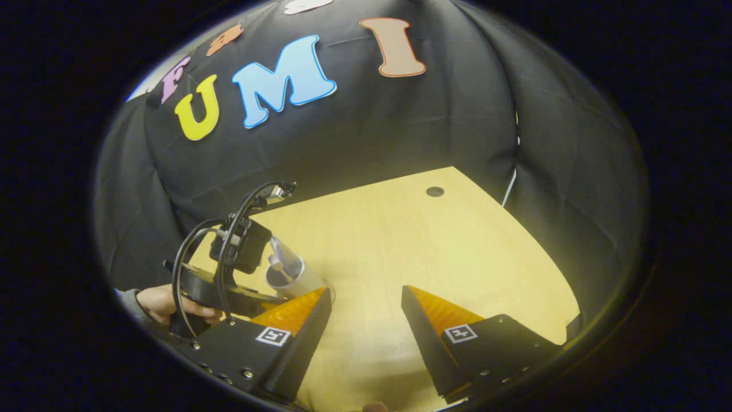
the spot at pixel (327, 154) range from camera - 551 millimeters.
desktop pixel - (412, 240)
